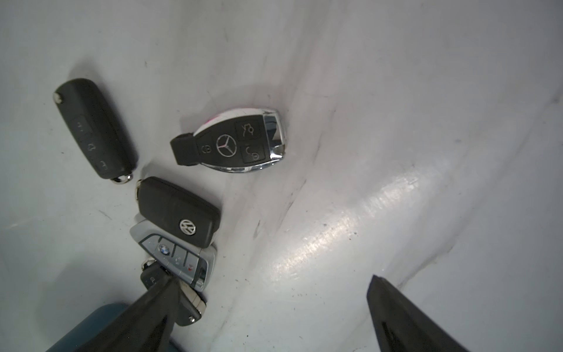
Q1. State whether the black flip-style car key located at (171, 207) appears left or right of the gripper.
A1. Easy: left.

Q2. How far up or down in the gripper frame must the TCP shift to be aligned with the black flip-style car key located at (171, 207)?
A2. Approximately 0.3 inches up.

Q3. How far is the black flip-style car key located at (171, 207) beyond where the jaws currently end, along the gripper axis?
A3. Still 2.0 inches.

